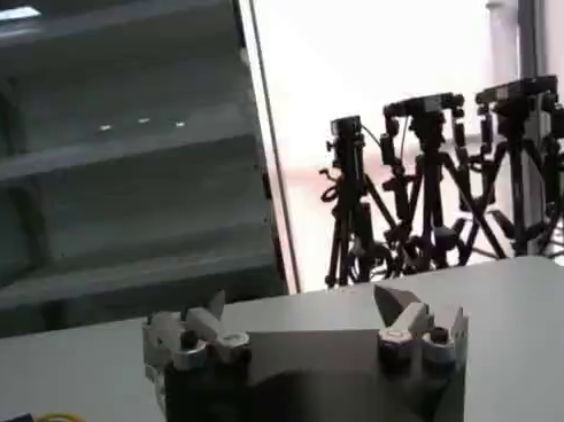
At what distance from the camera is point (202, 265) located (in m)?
1.061

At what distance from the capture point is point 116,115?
55.52 inches

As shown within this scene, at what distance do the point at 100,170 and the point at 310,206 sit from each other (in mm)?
798

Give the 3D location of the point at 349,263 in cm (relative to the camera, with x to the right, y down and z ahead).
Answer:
(20.5, 15.8, 114.2)

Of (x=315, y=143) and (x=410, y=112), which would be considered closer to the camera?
(x=410, y=112)

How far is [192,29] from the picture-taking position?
3.876 ft

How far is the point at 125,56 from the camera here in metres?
1.325

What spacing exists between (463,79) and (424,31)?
0.251m

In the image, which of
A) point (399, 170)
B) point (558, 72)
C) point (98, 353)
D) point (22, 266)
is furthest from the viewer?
point (558, 72)

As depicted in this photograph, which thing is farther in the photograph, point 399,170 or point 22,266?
point 22,266

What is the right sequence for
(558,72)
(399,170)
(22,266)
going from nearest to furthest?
(399,170)
(22,266)
(558,72)

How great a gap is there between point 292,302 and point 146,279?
0.659 meters

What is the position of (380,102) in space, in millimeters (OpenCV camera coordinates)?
(401, -439, 1537)

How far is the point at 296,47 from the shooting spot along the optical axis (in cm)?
149.0

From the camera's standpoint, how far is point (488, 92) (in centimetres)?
121.0

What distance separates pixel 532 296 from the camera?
441 millimetres

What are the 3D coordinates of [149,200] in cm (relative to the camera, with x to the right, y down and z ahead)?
(-48.4, -3.9, 140.9)

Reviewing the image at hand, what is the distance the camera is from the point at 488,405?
0.291 m

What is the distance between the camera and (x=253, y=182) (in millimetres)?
1387

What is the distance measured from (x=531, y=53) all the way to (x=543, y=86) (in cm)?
61.8

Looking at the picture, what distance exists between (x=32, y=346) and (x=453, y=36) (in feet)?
5.491

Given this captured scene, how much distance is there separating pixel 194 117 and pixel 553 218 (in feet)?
3.989
